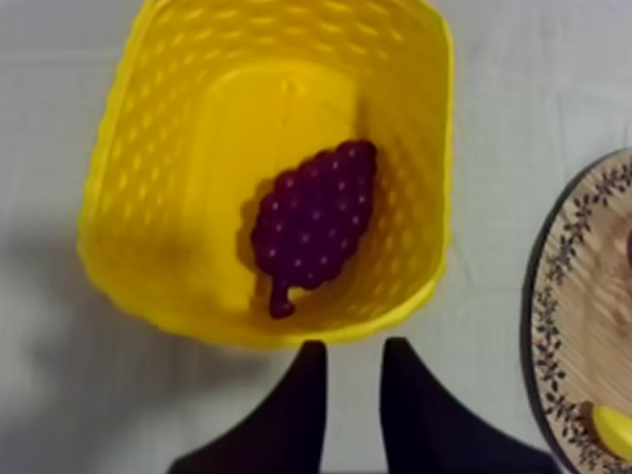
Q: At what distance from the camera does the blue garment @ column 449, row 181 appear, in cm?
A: I'd need a view that shows the blue garment, and this one doesn't.
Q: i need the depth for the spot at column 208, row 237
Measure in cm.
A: 35.4 centimetres
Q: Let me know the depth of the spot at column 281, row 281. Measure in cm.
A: 31.0 centimetres
